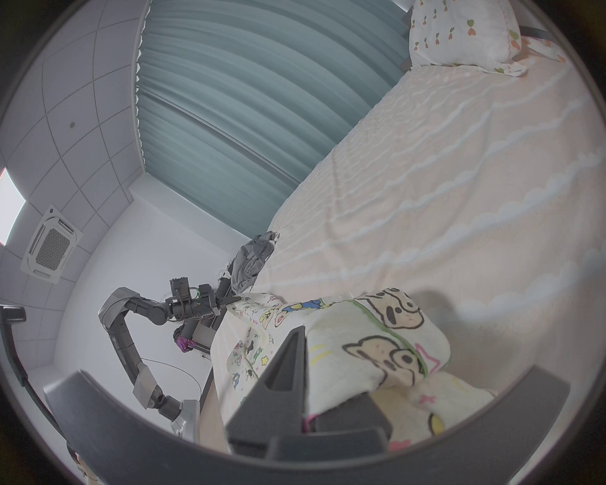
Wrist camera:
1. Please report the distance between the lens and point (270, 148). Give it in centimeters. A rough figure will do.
The depth is 140 centimeters.
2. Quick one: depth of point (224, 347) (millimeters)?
645 millimeters, roughly.
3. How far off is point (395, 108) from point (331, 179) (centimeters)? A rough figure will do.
35 centimeters or so.
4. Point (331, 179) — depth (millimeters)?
About 591 millimeters from the camera.
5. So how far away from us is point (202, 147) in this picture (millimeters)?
I'd estimate 1511 millimeters.
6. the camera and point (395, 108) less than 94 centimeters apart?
Yes.
